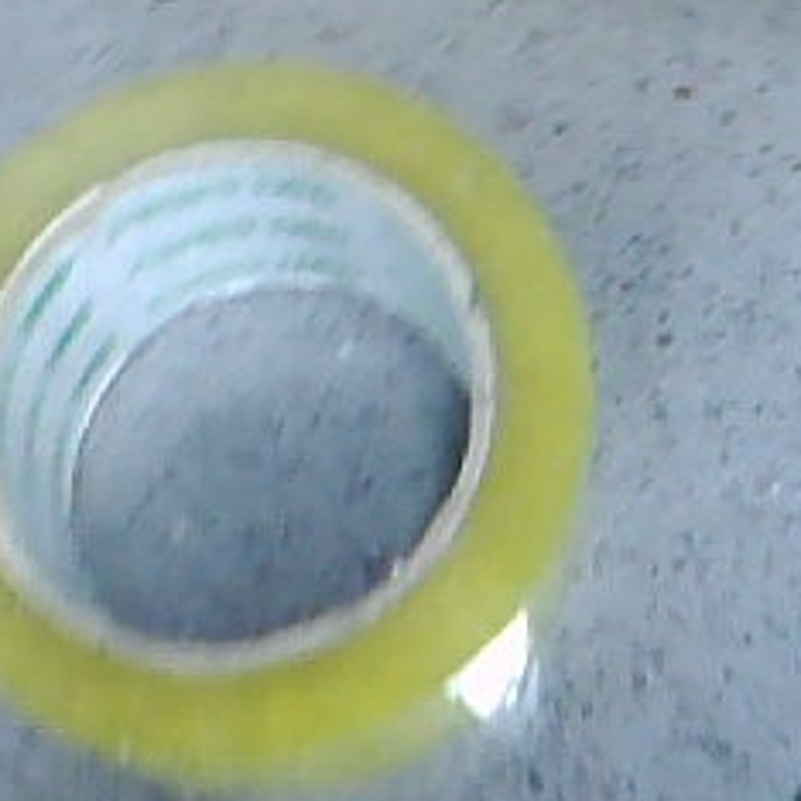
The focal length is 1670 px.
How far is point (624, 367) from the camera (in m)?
0.299
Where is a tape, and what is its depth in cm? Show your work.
Pixel: (200, 186)
Endpoints: (131, 764), (345, 74)
Size in the image = √((345 − 131)² + (764 − 74)²) = 722 px
Real size ≈ 11.3 cm
Depth = focal length × real size ÷ size in the image = 1670 × 11.3 ÷ 722 = 26.1 cm
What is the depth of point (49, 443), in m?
0.293
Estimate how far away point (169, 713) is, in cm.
24.6
